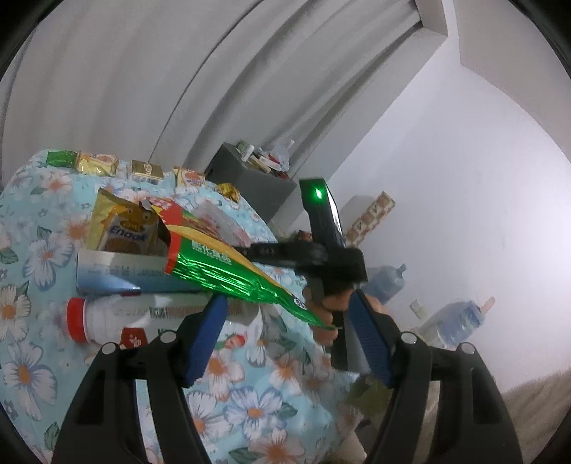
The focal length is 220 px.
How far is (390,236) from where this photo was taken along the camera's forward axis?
1.79 metres

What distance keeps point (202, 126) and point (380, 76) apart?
1443mm

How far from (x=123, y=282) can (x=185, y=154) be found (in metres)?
1.10

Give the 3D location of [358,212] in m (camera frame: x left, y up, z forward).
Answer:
(-0.683, 0.262, 1.979)

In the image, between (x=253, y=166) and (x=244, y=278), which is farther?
(x=253, y=166)

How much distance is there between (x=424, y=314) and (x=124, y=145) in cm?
246.1

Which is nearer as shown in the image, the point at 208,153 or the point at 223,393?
the point at 223,393

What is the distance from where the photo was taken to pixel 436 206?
1560 millimetres

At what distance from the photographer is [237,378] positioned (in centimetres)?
21.3

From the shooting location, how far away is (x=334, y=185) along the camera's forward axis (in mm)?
1694

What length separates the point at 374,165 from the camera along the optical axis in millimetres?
1791

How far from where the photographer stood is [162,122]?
0.84 meters

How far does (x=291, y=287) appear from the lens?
1.402 feet

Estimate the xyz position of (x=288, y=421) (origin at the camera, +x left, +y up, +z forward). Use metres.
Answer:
(-0.003, -0.213, 0.194)

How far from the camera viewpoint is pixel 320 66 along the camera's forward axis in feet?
3.72

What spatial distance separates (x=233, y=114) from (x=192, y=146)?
11.73 inches

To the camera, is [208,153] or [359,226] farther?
[359,226]
